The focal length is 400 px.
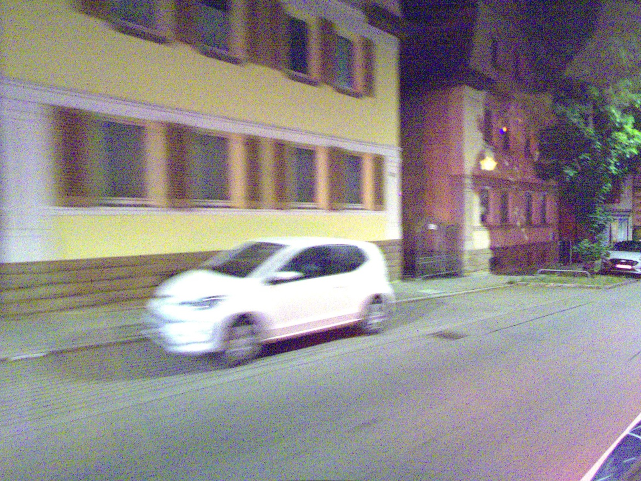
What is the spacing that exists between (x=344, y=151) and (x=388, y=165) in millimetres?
1829

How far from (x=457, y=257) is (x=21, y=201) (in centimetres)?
1296

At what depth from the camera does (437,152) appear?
1522cm

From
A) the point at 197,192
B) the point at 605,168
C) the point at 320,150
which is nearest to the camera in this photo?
the point at 197,192

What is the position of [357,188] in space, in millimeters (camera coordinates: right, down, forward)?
(1091, -1440, 11542)

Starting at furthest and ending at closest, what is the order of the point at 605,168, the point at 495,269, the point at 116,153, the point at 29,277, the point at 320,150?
1. the point at 495,269
2. the point at 605,168
3. the point at 320,150
4. the point at 116,153
5. the point at 29,277

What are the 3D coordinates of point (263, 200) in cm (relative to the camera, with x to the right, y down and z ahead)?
(-127, -87, 887)

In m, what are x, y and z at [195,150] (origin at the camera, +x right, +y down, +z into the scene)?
(-2.62, -1.81, 8.32)

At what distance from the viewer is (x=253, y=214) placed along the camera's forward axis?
28.8 feet

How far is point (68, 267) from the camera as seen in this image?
6.52 m

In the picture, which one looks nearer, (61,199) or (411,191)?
(61,199)

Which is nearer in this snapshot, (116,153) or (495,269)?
(116,153)

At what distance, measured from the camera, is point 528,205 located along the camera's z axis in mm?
17961

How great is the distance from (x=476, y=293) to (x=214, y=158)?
7.49 m

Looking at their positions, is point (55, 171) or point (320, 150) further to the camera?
point (320, 150)

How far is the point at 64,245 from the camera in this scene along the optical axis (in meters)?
6.51

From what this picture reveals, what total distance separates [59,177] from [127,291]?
2109 millimetres

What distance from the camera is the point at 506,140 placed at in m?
16.7

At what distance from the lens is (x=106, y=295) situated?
687cm

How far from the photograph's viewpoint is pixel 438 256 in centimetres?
1363

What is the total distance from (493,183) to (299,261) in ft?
39.1

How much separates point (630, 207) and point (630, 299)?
77.7ft

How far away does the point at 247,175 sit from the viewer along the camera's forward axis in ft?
28.2
